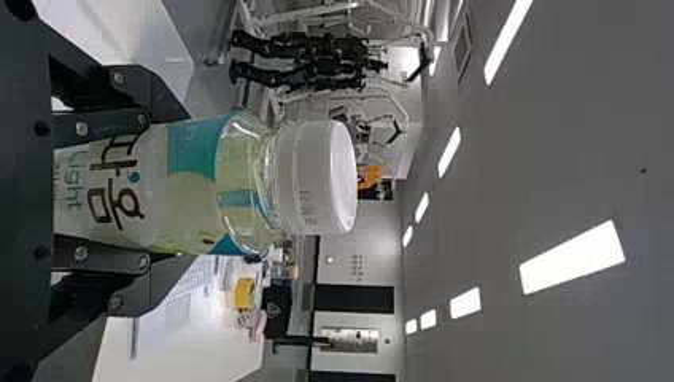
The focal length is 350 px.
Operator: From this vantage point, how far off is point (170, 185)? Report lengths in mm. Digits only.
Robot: 128
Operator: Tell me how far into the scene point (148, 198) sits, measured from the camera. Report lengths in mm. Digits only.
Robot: 129
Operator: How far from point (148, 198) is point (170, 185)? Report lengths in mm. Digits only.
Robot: 10
